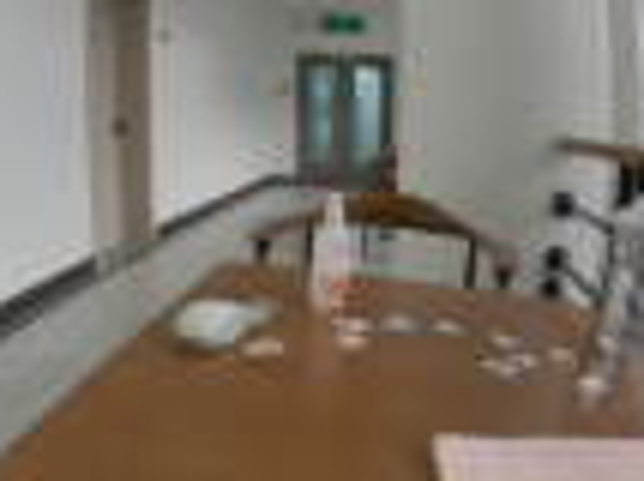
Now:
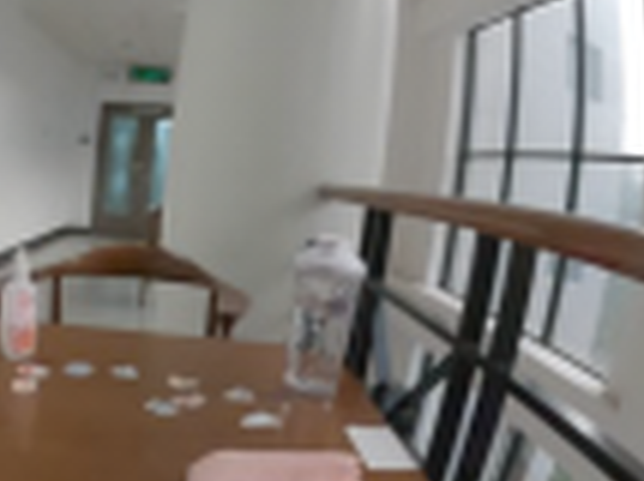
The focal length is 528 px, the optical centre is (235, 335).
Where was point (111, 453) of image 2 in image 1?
[477, 418]
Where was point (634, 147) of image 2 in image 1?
out of view
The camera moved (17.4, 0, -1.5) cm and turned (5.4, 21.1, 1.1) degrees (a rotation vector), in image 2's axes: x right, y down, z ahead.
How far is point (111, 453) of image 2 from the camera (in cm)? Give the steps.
In image 1: (477, 418)
Lens distortion: too large to triangulate
Depth by eye ≈ 50.7 cm
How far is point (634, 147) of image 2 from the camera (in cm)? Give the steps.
In image 1: out of view, so can't triangulate
Depth by eye ≈ 308.4 cm
